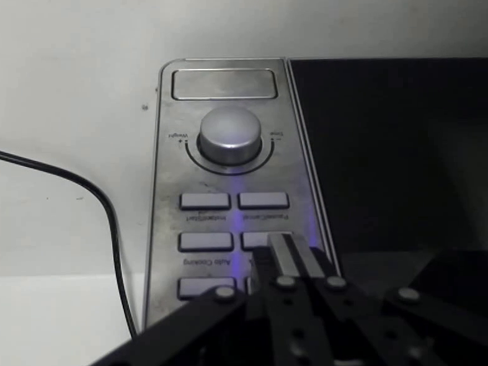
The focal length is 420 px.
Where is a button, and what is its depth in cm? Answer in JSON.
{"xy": [208, 241], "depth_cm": 18.1}
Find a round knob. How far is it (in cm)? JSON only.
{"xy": [230, 141], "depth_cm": 20.4}
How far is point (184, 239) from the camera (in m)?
0.181
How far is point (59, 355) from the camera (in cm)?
46.1
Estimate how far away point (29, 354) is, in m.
0.463
